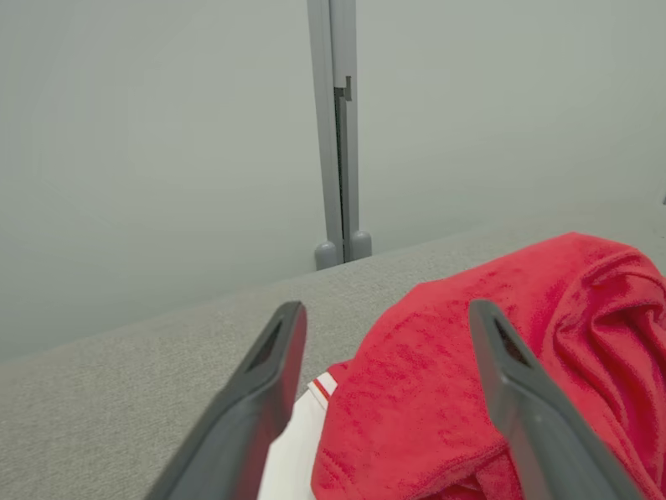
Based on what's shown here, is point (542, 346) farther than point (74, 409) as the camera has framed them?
No

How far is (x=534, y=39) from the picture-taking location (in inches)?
27.71

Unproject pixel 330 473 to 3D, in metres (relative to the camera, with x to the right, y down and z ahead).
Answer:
(-0.001, 0.105, 0.188)

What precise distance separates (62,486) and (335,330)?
200 millimetres

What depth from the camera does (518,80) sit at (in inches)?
28.85

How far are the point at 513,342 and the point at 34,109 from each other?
595mm

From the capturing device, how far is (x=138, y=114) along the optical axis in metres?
0.555

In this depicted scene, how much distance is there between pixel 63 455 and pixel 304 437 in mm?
152

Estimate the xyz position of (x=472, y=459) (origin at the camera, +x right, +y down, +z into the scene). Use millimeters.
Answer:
(59, 89, 161)

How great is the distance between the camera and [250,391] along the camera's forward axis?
0.077 m

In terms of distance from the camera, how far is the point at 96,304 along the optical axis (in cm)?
64.6

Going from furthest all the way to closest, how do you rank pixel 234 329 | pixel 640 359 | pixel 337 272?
pixel 337 272, pixel 234 329, pixel 640 359

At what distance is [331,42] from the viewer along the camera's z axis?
60.2 cm

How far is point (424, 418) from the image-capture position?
182mm

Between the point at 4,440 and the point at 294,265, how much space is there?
0.489m

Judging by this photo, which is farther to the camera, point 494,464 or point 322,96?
point 322,96

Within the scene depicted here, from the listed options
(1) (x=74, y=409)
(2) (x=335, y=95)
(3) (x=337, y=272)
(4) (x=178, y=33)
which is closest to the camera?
(1) (x=74, y=409)

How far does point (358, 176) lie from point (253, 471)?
66.7 centimetres

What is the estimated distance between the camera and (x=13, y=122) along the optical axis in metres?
0.514

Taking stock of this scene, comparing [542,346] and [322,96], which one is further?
[322,96]

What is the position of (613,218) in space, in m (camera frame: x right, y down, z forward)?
(0.375, -0.044, 0.504)

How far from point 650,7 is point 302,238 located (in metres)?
0.834

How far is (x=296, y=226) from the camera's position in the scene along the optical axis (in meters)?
0.709
